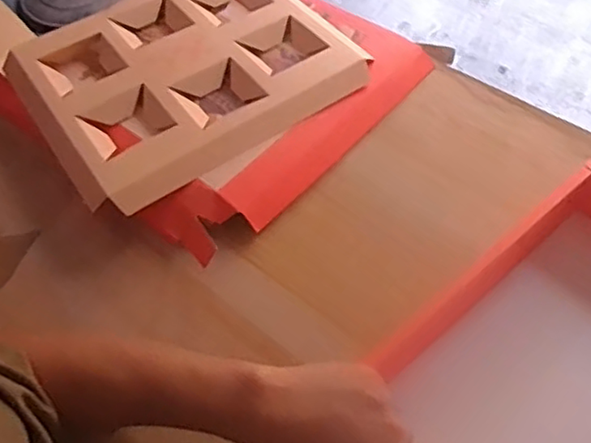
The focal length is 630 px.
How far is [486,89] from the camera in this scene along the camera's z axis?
0.754 metres

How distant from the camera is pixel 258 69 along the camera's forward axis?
75.6cm

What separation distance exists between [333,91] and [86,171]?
0.291 m

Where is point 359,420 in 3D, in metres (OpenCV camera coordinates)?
(0.046, 0.143, 0.459)

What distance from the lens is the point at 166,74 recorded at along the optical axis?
758 mm

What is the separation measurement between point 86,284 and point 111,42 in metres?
0.323

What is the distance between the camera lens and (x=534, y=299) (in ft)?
2.313

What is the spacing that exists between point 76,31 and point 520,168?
1.923ft

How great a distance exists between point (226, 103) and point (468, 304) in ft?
1.232

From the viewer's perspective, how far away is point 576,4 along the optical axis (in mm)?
1982

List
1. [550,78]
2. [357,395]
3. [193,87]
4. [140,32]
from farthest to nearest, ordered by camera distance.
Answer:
[550,78] > [140,32] > [193,87] > [357,395]

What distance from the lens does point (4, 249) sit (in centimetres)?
69.9

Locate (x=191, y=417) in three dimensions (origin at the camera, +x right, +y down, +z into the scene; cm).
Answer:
(-8.0, 15.0, 49.1)

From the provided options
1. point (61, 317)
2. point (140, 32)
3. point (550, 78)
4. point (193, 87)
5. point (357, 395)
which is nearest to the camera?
point (357, 395)

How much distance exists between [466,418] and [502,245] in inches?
9.35

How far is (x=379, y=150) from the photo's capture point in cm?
71.4

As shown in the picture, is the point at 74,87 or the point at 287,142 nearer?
the point at 287,142

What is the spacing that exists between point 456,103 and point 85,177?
1.419ft

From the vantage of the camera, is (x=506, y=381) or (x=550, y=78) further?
(x=550, y=78)

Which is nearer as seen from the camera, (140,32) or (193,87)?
(193,87)

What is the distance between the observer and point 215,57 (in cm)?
76.6

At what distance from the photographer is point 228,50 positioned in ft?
2.542

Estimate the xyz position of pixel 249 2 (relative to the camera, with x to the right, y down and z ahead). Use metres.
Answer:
(-0.064, -0.306, 0.859)
